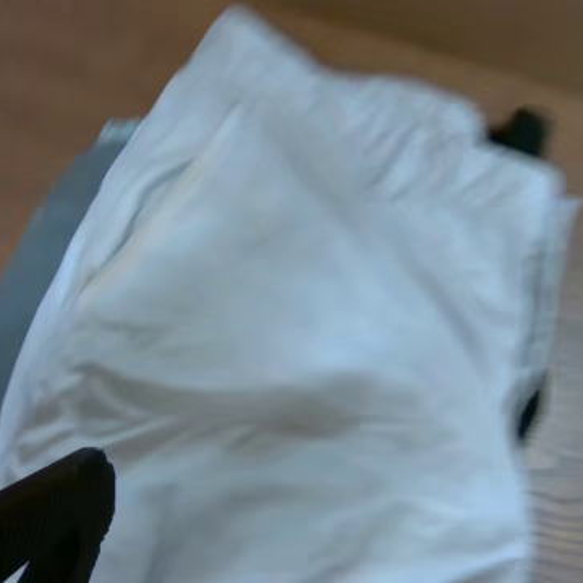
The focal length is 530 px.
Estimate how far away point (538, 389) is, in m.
0.330
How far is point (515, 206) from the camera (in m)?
0.291
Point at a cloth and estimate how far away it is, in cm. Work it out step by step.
Position in the image: (289, 337)
Opposite edges: (66, 253), (512, 437)
Apparent size = √((512 − 66)² + (437 − 253)²) = 482 px
Real size ≈ 25.2 cm
Distance = focal length × real size ÷ apparent size = 530 × 25.2 ÷ 482 = 27.7 cm
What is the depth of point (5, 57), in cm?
37.4
